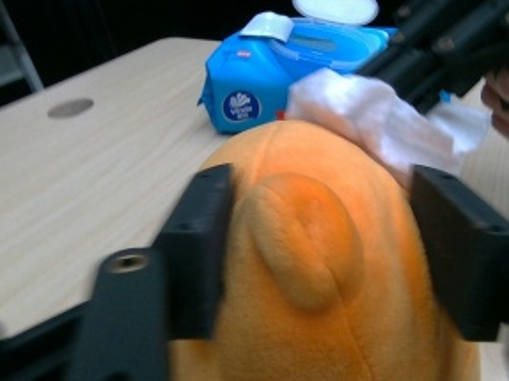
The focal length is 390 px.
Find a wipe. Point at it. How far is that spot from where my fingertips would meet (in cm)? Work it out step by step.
Where the fingertips would meet: at (319, 194), depth ≈ 11.4 cm
Wipe: at (352, 103), depth ≈ 12.1 cm
Ahead = object depth − fingertip depth = 12.1 − 11.4 = 0.7 cm
Right of the fingertips ≈ 1.1 cm
Down from the fingertips ≈ -2.8 cm
Straight-line distance = √(ahead² + right² + down²) = √(0.7² + 1.1² + (-2.8)²) = 3.1 cm
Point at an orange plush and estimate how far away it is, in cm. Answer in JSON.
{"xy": [332, 316], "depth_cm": 7.9}
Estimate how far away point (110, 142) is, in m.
0.362
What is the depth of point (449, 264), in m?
0.080
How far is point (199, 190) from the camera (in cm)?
8.5
